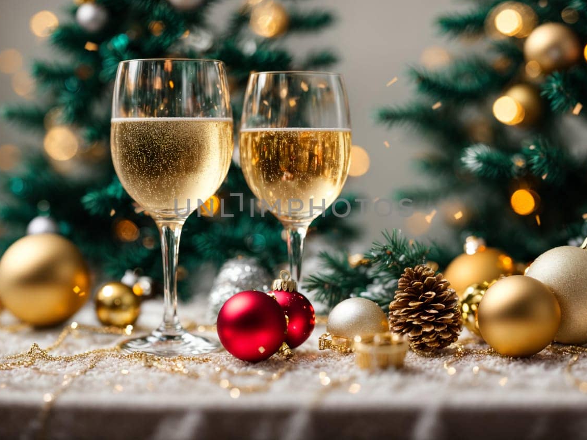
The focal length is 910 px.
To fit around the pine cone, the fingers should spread 1.9 inches.
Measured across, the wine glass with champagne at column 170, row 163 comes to 3.1 inches.
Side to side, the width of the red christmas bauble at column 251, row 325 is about 1.8 inches.
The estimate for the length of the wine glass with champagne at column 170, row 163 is 8.0 inches.
